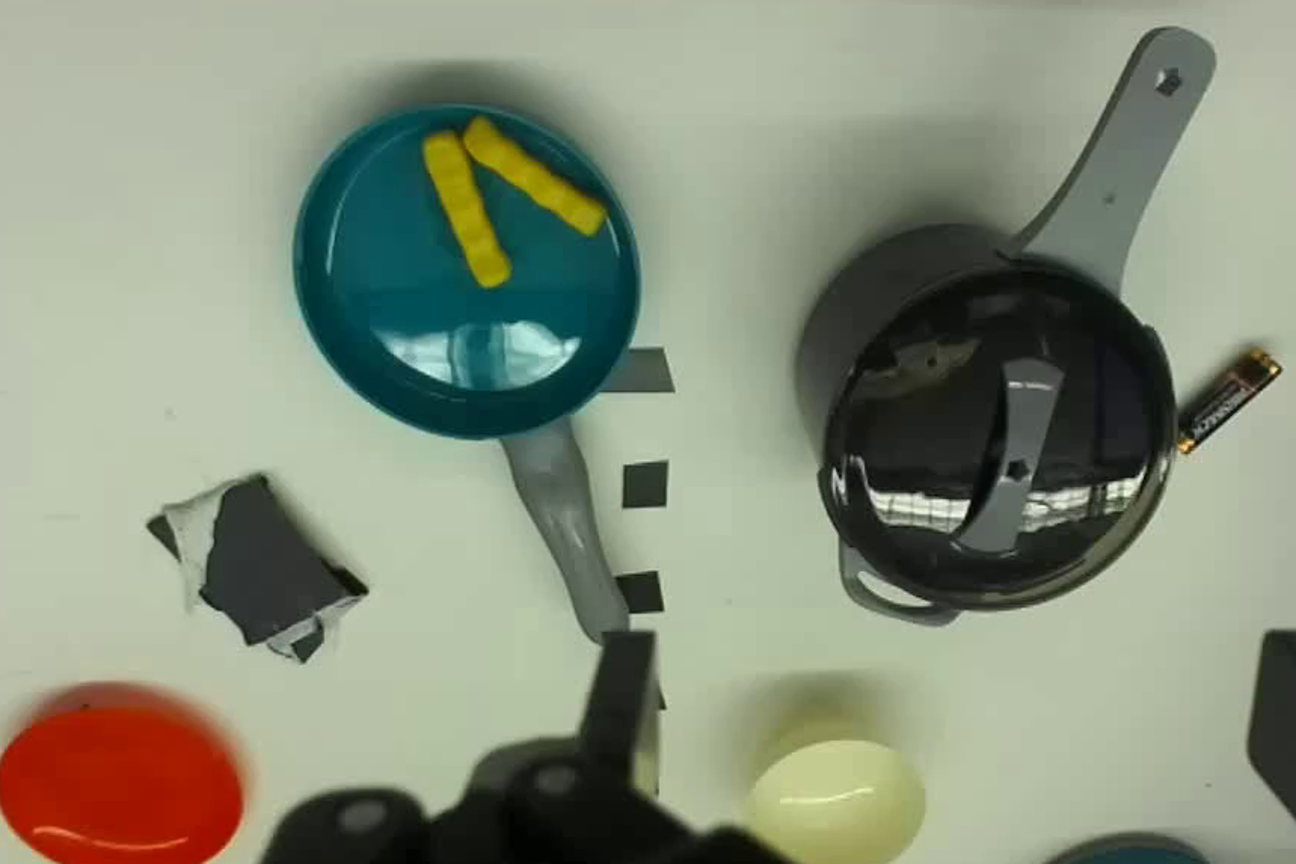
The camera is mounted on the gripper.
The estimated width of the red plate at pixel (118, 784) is 92 millimeters.
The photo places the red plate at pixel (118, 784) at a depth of 474 millimeters.
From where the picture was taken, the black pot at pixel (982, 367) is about 340 millimeters away.
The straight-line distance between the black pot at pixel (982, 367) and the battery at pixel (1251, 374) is 160 millimeters.
